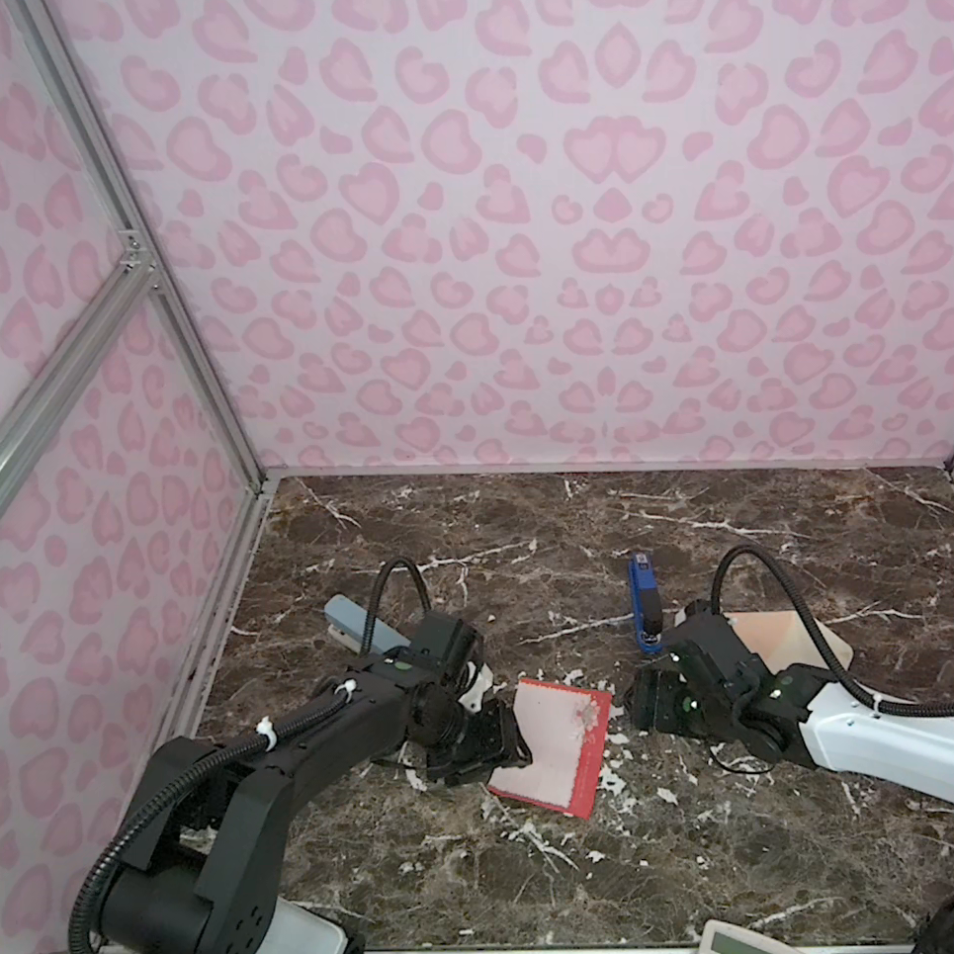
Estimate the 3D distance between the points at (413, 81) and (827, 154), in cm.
49.3
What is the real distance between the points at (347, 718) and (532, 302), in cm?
67.3
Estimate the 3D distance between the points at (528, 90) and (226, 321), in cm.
53.2
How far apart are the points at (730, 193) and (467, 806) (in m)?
0.821
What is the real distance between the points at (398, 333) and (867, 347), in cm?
69.1
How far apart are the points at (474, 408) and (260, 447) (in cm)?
37.5
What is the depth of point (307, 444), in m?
1.233
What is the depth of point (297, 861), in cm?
84.3
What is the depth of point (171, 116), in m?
0.849
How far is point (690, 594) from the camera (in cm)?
106.7
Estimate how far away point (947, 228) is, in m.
0.964
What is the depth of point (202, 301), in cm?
102.3
